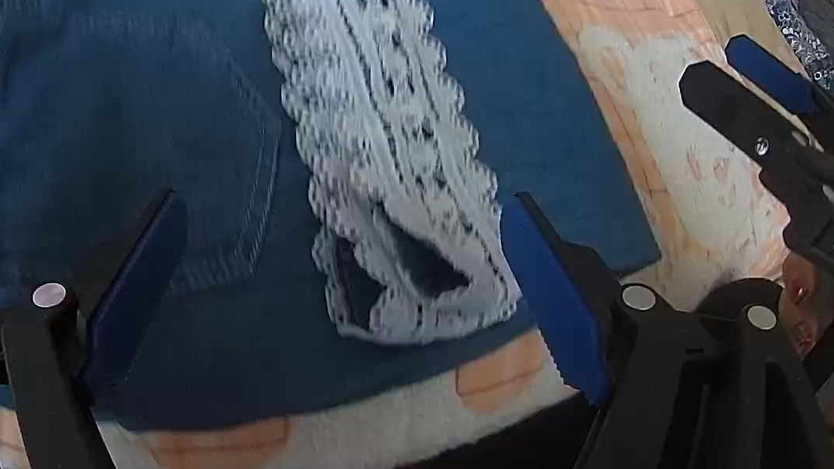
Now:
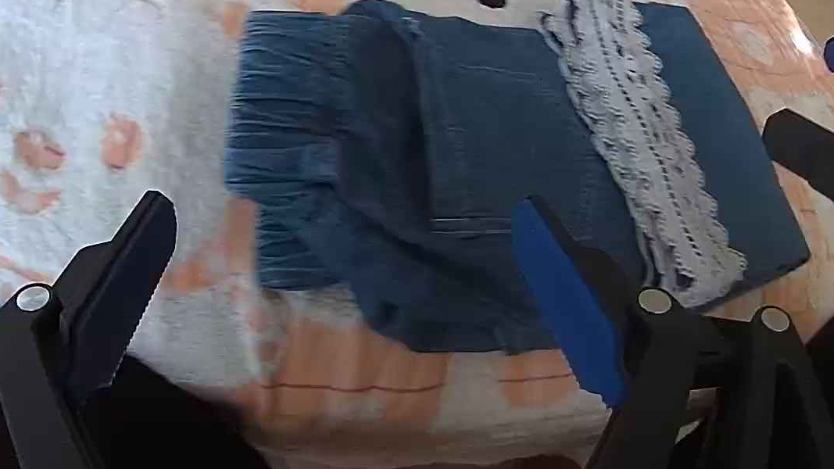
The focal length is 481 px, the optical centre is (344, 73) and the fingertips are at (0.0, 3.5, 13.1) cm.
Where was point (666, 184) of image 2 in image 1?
[394, 158]
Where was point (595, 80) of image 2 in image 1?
[308, 2]
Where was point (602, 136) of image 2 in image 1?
[300, 86]
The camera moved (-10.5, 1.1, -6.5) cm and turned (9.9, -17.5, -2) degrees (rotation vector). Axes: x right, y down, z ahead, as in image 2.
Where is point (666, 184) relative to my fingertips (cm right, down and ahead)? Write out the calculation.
Same point in image 1: (394, 158)
Lens distortion: too large to triangulate
Estimated depth ≈ 19.9 cm
Right of the camera ≈ 16.4 cm
Down from the camera ≈ 5.6 cm
From the fingertips = (right, down, depth) - fingertips = (16.4, 5.6, 19.9) - (0.0, 3.5, 13.1) = (16.4, 2.1, 6.8) cm
If I closed now, would that point be between the fingertips? no
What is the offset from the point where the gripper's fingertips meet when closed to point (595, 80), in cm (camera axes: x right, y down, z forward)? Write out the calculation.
Same point in image 1: (308, 2)
Lens distortion: too large to triangulate
Estimated depth ≈ 24.9 cm
Right of the camera ≈ 14.4 cm
Down from the camera ≈ 0.4 cm
From the fingertips = (right, down, depth) - fingertips = (14.4, 0.4, 24.9) - (0.0, 3.5, 13.1) = (14.4, -3.1, 11.8) cm
If I closed now, would that point be between the fingertips? no
